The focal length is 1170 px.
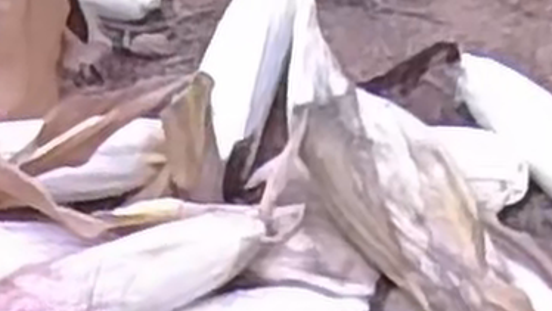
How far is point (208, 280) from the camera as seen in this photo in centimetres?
71.9

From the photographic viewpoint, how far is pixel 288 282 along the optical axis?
0.745 metres

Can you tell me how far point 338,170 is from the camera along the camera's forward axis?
2.398 ft

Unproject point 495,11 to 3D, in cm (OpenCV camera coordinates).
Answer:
(16.9, -11.2, 90.0)

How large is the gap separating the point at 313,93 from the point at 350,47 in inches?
6.55

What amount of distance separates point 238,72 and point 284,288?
0.216 meters

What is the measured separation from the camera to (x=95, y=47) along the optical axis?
0.939 metres

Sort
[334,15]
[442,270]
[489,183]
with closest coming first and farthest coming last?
[442,270]
[489,183]
[334,15]

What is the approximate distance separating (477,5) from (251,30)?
17.8 centimetres

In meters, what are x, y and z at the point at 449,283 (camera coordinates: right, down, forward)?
(0.104, 0.077, 0.698)

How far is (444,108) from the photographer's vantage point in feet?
2.872

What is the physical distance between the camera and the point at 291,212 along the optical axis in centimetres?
74.3

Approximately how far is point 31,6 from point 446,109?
0.312 m

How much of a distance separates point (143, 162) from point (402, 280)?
0.233 m

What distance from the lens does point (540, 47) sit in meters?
0.876

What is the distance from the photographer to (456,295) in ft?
2.280

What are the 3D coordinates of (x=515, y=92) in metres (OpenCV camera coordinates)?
(0.170, -0.045, 0.826)

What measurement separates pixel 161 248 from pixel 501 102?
272 millimetres

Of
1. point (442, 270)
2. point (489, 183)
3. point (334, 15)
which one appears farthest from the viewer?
point (334, 15)

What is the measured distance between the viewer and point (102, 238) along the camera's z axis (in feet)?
2.417

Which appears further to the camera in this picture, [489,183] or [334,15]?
[334,15]

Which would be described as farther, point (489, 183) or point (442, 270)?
point (489, 183)
